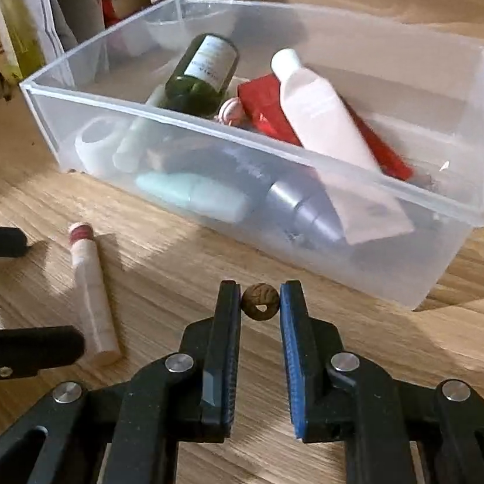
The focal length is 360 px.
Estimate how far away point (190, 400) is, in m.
0.070
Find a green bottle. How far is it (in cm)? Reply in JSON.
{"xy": [198, 83], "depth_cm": 22.9}
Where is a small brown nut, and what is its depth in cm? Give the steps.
Location: (260, 300)
Opposite edges: (260, 283), (260, 320)
Apparent size = 320 − 283 = 37 px
Actual size ≈ 1.3 cm
Depth = focal length × actual size / apparent size = 360 × 1.3 / 37 = 12.6 cm
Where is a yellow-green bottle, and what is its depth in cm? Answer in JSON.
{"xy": [13, 7], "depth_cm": 28.9}
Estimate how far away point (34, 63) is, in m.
0.349
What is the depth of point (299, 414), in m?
0.069
